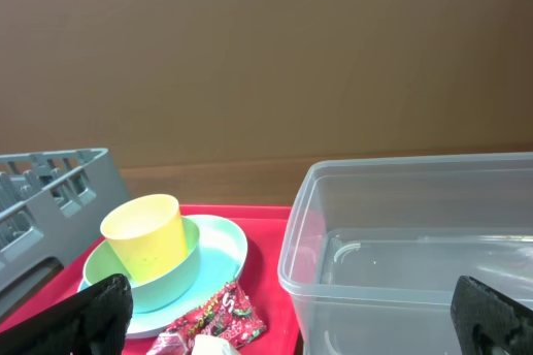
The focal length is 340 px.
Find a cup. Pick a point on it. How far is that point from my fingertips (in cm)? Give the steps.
Where the fingertips would meet: at (291, 291), depth ≈ 9.5 cm
Cup: at (142, 231), depth ≈ 33.2 cm
Forward = object depth - fingertip depth = 33.2 - 9.5 = 23.7 cm
Right of the fingertips ≈ -14.8 cm
Down from the fingertips ≈ 2.9 cm
Straight-line distance = sqrt(forward^2 + right^2 + down^2) = sqrt(23.7^2 + (-14.8)^2 + 2.9^2) = 28.1 cm
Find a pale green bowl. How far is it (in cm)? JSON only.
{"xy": [156, 292], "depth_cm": 31.3}
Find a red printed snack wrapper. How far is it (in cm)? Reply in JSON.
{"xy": [225, 319], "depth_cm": 29.1}
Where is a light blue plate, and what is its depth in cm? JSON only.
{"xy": [223, 241], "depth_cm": 40.3}
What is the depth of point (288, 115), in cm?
61.6
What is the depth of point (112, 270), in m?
0.358
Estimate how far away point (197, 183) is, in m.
0.599
